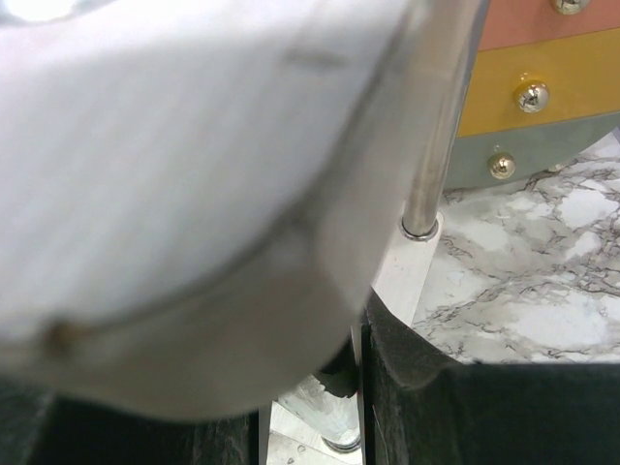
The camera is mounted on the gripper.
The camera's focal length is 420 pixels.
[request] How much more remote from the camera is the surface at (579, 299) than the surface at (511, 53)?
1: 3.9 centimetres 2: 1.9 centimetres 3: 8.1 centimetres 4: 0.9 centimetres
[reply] 3
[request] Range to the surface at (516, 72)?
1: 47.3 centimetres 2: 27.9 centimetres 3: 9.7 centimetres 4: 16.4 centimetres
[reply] 2
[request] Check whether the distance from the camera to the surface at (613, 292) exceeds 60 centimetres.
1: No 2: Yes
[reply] 1
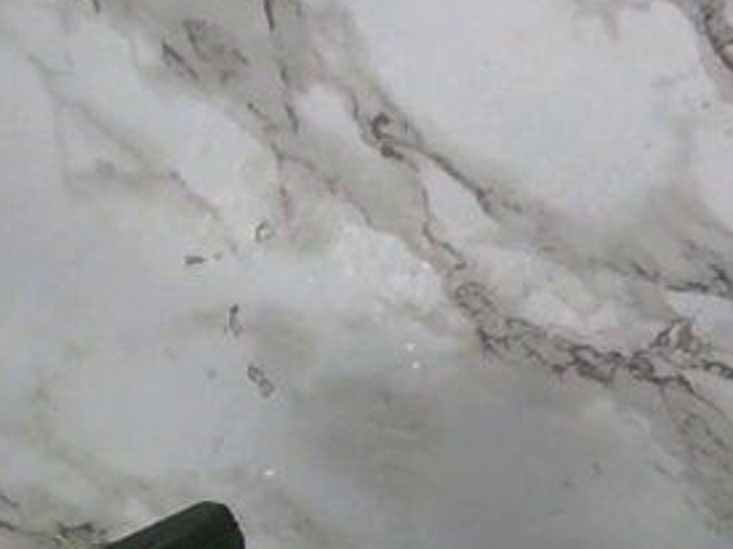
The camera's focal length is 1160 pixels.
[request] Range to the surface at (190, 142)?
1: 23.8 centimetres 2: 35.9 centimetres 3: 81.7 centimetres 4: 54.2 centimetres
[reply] 1
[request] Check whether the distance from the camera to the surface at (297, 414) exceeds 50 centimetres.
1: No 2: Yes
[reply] 1
